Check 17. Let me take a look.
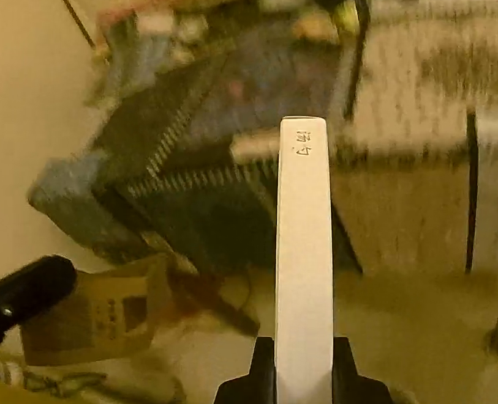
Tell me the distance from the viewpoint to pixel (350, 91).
330 mm

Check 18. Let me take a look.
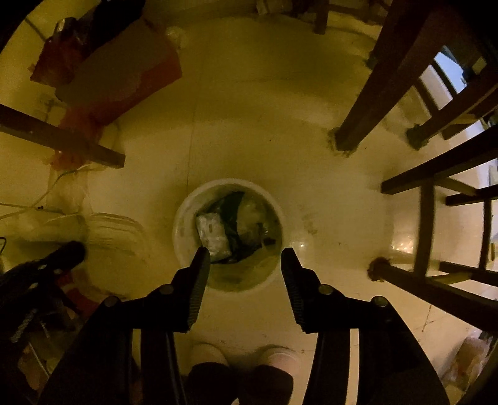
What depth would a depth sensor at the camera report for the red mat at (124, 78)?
382 mm

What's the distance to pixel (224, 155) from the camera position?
458 mm

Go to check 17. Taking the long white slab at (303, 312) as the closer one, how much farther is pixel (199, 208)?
315 mm

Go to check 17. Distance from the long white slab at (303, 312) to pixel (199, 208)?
324 mm

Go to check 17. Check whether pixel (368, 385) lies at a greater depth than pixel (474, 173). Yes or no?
no

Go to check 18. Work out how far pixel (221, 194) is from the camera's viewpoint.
339 mm

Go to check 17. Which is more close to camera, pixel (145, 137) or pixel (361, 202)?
pixel (361, 202)

